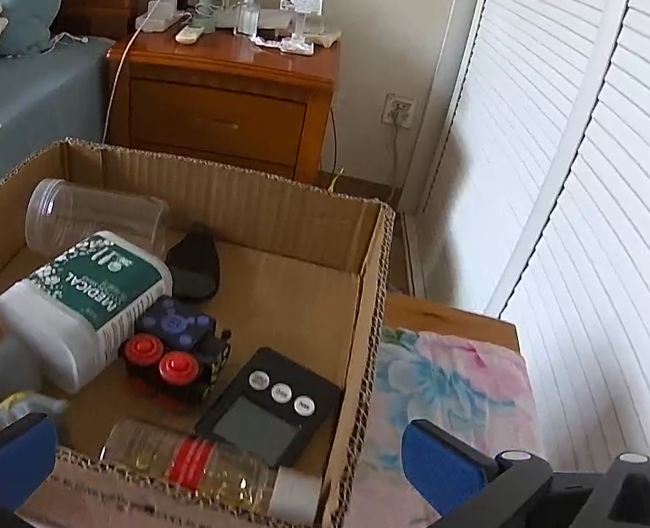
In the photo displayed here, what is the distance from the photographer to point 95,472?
166mm

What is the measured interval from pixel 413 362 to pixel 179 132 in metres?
0.90

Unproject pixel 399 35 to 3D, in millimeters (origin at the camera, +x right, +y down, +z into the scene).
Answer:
(214, -598, 1329)

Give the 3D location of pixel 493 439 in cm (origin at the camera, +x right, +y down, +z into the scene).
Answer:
(10.7, 10.5, 30.9)

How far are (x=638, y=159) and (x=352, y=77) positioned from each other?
1027 mm

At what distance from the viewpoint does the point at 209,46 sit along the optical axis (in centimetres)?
106.2

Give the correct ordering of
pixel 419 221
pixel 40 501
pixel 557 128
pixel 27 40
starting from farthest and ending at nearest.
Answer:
pixel 419 221
pixel 27 40
pixel 557 128
pixel 40 501

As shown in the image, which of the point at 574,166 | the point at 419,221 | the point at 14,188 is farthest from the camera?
the point at 419,221

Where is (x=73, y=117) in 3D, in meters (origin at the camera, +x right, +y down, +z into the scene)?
(-0.479, -0.294, 0.942)

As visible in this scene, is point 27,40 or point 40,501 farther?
point 27,40

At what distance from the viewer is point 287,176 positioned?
1.16 metres

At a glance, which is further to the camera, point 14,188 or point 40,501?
point 14,188

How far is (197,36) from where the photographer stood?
1059mm

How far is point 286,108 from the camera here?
1060mm

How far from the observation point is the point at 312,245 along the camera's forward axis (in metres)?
0.39

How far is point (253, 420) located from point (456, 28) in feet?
4.23

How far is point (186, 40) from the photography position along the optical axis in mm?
1037

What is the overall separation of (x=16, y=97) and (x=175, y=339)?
0.78 m

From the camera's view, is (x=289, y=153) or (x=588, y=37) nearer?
(x=588, y=37)

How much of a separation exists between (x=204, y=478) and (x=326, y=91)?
0.94 metres

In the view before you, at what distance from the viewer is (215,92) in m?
1.04

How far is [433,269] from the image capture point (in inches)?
52.15

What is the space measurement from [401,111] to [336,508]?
138.6cm
